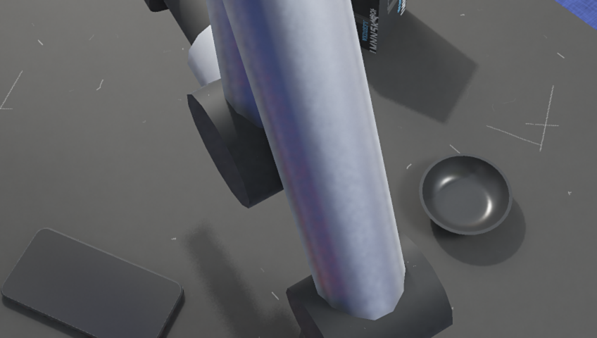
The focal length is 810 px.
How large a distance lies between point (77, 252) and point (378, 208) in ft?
1.203

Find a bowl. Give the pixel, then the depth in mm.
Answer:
(465, 193), 773 mm

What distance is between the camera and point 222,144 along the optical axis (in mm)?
496

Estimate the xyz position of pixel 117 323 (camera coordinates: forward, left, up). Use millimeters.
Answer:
(719, 161, -137)

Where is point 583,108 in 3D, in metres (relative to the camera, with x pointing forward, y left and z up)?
(0.820, -0.289, 0.061)

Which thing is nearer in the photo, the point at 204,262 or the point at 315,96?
the point at 315,96

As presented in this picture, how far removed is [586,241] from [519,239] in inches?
2.40

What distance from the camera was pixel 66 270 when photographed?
2.447 ft

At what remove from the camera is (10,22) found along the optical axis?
0.905m

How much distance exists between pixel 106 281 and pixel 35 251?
7.7 centimetres

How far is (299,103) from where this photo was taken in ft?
1.399

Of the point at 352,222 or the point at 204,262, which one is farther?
the point at 204,262

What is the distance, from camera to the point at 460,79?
84.3cm

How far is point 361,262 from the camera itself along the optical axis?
1.683 ft

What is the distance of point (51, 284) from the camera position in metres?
0.740

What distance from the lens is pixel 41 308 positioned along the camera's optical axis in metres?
0.729

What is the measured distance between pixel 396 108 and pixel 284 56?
43.6 centimetres

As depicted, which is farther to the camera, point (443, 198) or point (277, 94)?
point (443, 198)
